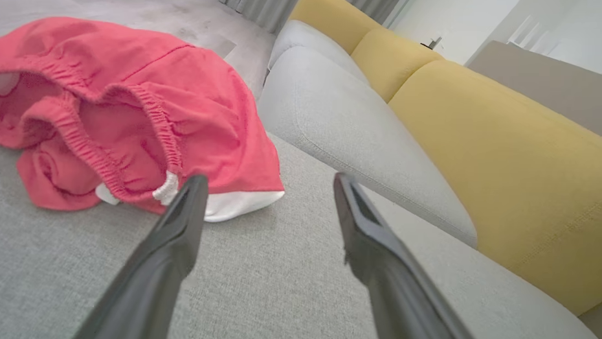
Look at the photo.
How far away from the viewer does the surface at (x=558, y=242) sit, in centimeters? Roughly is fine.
73 centimeters.

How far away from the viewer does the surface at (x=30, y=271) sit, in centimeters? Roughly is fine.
15 centimeters.

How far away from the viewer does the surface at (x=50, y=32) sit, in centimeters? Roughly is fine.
20 centimeters.

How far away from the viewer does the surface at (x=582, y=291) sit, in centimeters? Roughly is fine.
79 centimeters.

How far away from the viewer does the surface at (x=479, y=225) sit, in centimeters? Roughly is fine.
88 centimeters.

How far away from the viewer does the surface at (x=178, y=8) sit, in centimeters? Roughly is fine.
216 centimeters.

